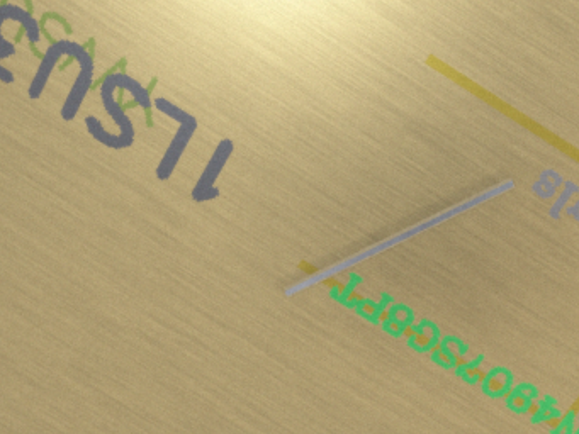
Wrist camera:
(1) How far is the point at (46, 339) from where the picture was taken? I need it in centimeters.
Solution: About 28.0 cm.
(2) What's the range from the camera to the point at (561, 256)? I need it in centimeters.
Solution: About 24.1 cm.
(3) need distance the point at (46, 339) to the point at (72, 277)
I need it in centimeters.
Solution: About 2.5 cm.
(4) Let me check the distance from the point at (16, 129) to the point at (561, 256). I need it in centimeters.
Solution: About 17.2 cm.
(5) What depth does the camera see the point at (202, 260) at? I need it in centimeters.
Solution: About 26.3 cm.
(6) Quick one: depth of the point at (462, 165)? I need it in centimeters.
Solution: About 24.1 cm.
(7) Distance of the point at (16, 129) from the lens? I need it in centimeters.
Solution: About 26.6 cm.
